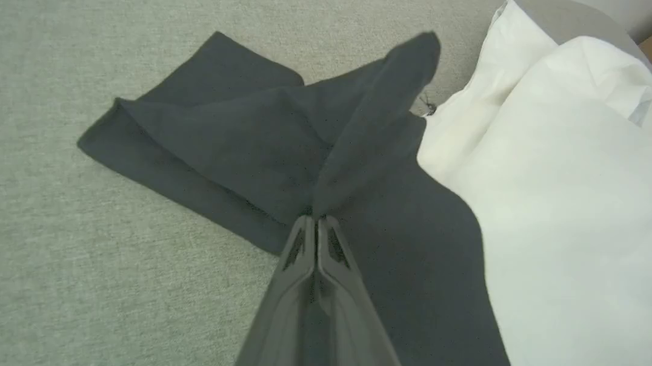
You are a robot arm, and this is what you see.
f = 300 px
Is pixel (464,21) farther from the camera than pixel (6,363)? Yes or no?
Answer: Yes.
